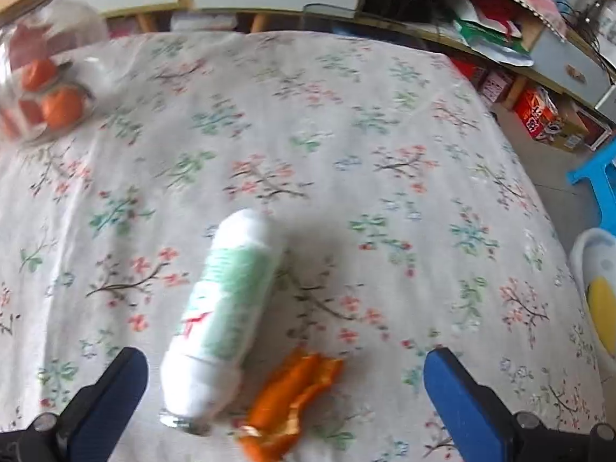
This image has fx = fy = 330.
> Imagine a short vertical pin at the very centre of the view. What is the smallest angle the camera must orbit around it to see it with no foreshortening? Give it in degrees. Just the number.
59
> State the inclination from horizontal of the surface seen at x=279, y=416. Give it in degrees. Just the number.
2
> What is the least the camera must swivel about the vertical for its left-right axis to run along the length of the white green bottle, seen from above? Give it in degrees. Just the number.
75
